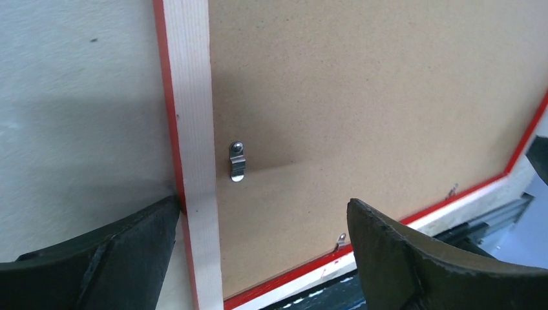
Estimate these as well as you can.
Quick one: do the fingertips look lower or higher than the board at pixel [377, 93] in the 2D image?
Lower
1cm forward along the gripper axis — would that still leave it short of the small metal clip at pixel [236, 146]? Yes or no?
Yes
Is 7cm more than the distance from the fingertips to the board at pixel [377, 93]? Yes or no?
No
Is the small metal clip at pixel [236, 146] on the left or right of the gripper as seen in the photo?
Left
